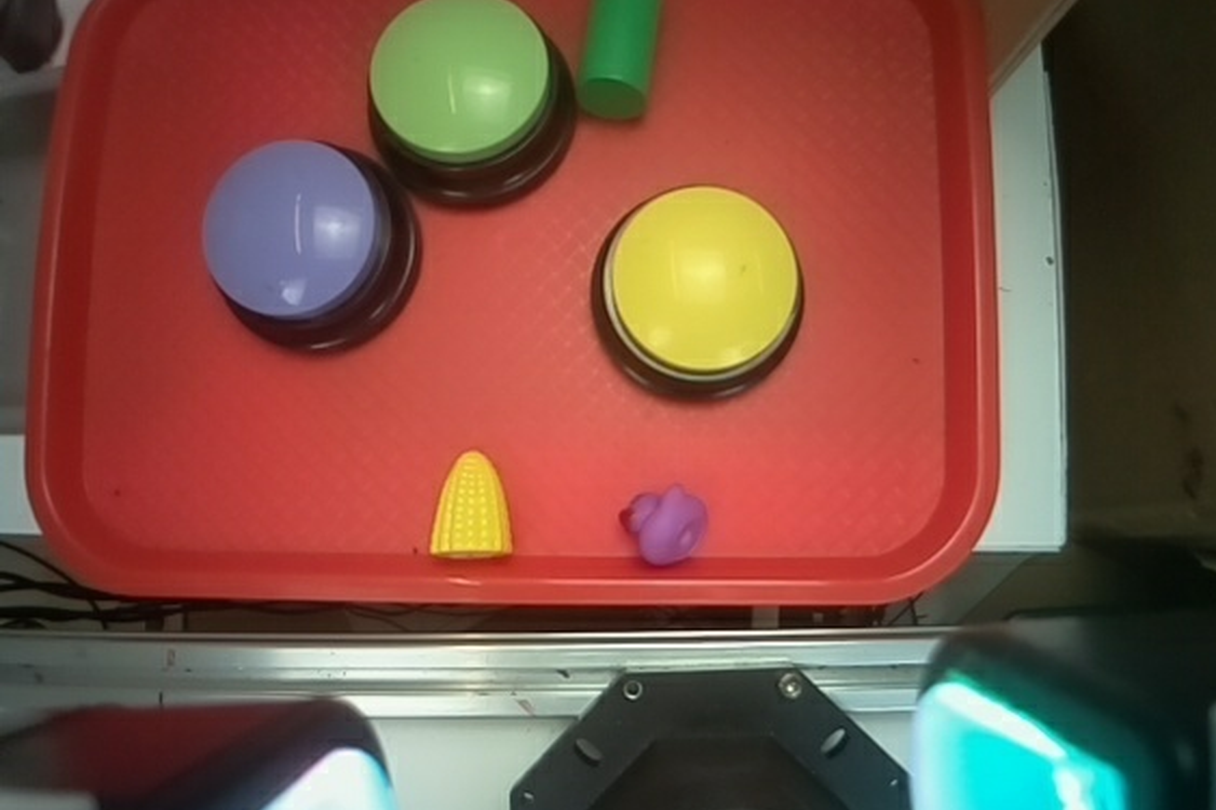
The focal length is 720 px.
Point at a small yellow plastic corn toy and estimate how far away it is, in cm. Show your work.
Position in the image: (469, 506)
Edges: (470, 452), (470, 558)
Size in pixels = 558 − 452 = 106 px
True size ≈ 4.3 cm
Depth = focal length × true size / size in pixels = 720 × 4.3 / 106 = 29.2 cm
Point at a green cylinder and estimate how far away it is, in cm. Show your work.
Position in the image: (620, 37)
Edges: (587, 33), (658, 44)
Size in pixels = √((658 − 587)² + (44 − 33)²) = 72 px
True size ≈ 2.9 cm
Depth = focal length × true size / size in pixels = 720 × 2.9 / 72 = 29.0 cm
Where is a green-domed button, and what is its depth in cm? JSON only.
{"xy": [461, 83], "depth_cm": 26.7}
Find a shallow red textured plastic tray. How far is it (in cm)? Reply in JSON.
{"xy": [908, 240], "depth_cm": 30.8}
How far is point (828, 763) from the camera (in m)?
0.27
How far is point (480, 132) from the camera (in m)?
0.27
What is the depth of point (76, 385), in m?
0.29
